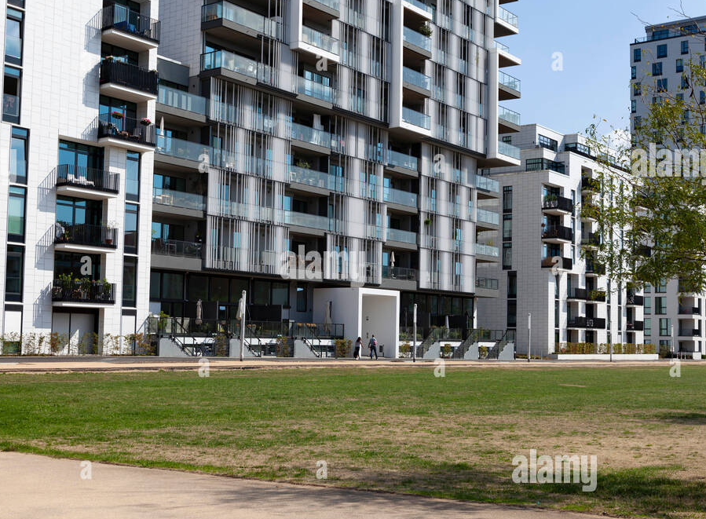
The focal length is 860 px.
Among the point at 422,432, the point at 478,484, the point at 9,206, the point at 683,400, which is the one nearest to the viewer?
the point at 478,484

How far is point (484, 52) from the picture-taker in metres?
78.8

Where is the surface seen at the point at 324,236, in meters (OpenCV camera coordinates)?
(-2.10, -1.67, 63.35)

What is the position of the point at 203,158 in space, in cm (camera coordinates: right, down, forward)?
(-964, -645, 5516)

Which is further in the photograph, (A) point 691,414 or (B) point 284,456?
(A) point 691,414

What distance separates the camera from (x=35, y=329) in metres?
45.4

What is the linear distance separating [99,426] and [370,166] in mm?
53717

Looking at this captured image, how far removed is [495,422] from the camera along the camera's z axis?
61.5 ft

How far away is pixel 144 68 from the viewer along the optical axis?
5230 centimetres

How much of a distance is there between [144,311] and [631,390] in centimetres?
2953

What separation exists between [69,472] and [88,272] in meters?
39.7

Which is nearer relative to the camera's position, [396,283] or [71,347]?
[71,347]

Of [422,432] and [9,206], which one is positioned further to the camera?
[9,206]

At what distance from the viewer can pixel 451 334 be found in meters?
71.9

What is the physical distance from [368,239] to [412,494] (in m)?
57.1

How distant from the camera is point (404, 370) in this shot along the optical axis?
151 ft

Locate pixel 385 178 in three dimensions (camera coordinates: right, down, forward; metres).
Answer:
(2.70, -6.66, 71.38)

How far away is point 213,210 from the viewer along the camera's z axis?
2179 inches

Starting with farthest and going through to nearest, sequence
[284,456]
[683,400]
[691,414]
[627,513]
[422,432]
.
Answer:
[683,400] > [691,414] > [422,432] > [284,456] > [627,513]

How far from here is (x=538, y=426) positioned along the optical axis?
1809 cm

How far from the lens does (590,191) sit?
13.8m

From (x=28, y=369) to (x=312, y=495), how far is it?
25.7 m

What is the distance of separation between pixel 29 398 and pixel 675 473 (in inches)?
603
